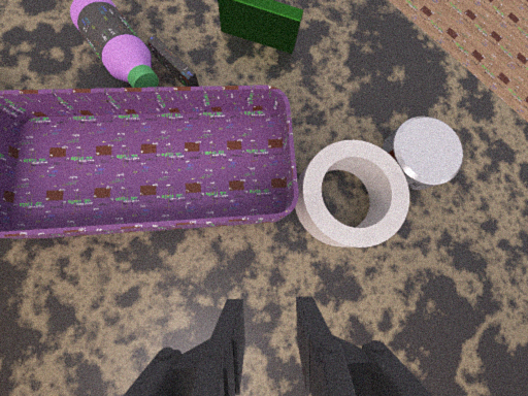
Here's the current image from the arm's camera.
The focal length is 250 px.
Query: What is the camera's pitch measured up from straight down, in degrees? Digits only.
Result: 11
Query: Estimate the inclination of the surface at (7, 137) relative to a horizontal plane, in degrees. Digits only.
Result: 90
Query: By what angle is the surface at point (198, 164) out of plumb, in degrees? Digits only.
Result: 90
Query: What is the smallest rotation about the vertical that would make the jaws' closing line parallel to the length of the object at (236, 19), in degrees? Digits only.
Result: 18
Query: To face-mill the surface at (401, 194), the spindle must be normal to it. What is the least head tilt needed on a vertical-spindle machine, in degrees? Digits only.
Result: 0
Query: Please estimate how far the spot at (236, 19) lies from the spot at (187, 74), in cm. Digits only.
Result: 10
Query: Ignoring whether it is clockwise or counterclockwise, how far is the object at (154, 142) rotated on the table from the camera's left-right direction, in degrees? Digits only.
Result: 4
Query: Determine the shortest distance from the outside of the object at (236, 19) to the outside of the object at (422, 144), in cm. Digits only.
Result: 17
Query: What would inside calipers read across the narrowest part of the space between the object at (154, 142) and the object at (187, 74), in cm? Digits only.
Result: 2
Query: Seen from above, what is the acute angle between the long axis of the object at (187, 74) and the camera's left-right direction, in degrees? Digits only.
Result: 44
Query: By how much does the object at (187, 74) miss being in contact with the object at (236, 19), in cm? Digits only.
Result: 8
